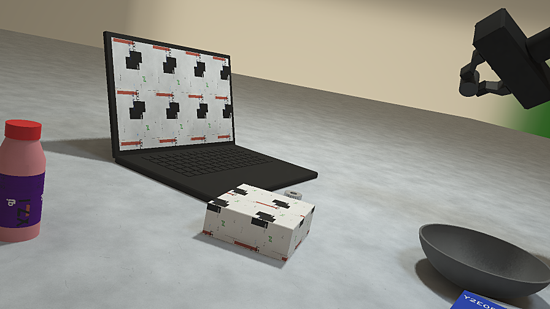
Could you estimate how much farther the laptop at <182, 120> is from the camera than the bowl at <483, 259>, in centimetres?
26.9 cm
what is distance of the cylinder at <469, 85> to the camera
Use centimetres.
69.0 cm
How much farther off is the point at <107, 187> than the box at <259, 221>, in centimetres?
11.1 cm
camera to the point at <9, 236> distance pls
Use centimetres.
40.9 cm
